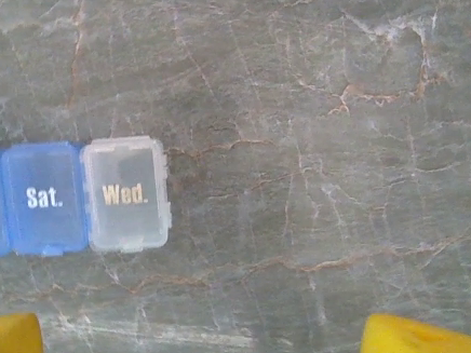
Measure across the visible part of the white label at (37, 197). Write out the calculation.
True size ≈ 1.0 cm
Edge pixels: (27, 198), (55, 196)
Apparent size = sqrt((55 - 27)^2 + (198 - 196)^2) = 28 px
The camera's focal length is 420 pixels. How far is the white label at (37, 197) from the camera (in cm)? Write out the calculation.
Distance from the camera = focal length * true size / apparent size = 420 * 1.0 / 28 = 15.0 cm
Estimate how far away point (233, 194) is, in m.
0.173
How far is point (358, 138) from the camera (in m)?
0.170
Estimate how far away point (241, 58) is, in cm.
16.6
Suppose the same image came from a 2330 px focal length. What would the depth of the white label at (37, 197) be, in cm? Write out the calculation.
Distance from the camera = focal length * true size / apparent size = 2330 * 1.0 / 28 = 83.2 cm
